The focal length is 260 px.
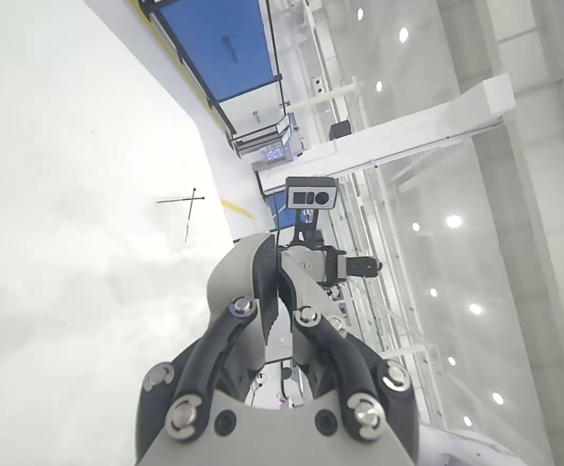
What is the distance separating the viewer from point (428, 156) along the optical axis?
430.9 centimetres

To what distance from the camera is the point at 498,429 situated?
3.518m

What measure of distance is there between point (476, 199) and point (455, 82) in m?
1.646

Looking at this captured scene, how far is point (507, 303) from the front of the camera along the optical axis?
128.32 inches

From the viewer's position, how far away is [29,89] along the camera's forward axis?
233mm

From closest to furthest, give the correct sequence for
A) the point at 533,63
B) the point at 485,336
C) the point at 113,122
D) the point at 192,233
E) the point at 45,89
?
1. the point at 45,89
2. the point at 113,122
3. the point at 192,233
4. the point at 533,63
5. the point at 485,336

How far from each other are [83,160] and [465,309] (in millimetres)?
5071

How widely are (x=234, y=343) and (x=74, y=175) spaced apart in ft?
0.938

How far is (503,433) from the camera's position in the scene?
11.274 ft

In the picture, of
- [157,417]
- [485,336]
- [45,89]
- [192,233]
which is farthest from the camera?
[485,336]

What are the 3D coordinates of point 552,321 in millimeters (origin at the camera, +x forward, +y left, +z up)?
(2805, -3306, -1076)

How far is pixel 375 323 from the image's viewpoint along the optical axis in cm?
553.6

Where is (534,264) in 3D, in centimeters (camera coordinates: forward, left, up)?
(294.2, -313.7, -38.7)

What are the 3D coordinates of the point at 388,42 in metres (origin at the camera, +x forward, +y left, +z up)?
(4.418, -1.829, 3.278)

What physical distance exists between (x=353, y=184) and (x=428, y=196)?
1718mm

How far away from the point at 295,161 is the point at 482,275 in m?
3.421

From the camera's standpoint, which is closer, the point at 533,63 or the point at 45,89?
the point at 45,89

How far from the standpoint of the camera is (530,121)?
2.878 m

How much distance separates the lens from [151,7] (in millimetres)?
2116

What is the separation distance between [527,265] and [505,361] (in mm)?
1529

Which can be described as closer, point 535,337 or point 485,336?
point 535,337

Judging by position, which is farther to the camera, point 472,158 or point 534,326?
point 472,158

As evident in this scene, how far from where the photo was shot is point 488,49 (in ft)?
10.260
